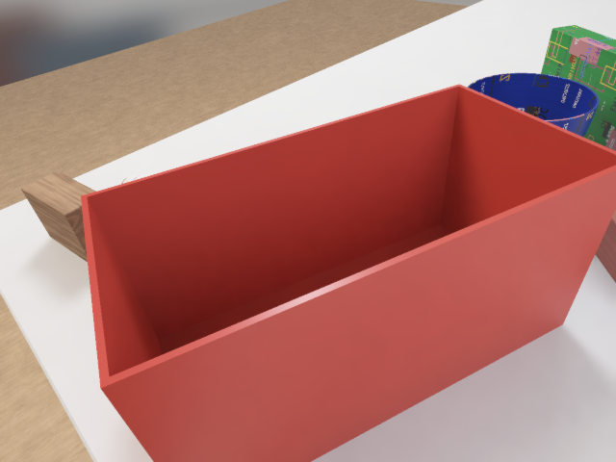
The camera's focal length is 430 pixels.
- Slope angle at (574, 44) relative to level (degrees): 90°
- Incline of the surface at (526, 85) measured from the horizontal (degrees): 87°
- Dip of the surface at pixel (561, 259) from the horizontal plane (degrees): 90°
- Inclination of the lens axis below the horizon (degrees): 39°
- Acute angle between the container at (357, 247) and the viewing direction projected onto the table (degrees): 68°
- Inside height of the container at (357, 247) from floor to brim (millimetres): 133mm
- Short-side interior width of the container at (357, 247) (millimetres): 131mm
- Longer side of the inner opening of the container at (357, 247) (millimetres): 267mm
